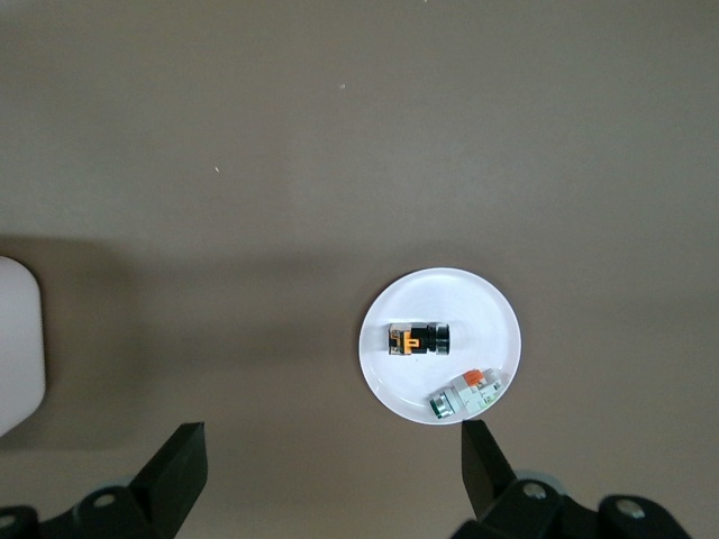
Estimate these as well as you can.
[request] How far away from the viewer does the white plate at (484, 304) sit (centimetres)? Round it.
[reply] 50
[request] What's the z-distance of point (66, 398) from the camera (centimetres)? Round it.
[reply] 52
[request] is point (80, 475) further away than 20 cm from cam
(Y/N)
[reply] Y.
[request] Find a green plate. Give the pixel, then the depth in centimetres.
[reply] No green plate visible.
